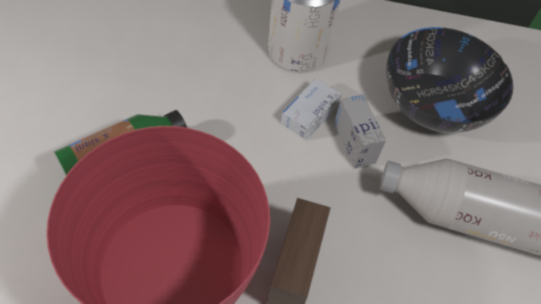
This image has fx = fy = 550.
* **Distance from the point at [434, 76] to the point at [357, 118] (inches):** 5.9 in
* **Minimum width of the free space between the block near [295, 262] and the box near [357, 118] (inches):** 3.4 in
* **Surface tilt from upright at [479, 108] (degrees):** 45 deg
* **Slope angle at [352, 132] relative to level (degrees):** 89 deg
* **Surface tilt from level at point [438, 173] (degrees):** 30 deg
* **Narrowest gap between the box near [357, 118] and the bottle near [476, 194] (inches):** 0.7 in
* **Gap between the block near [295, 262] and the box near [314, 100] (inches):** 4.1 in
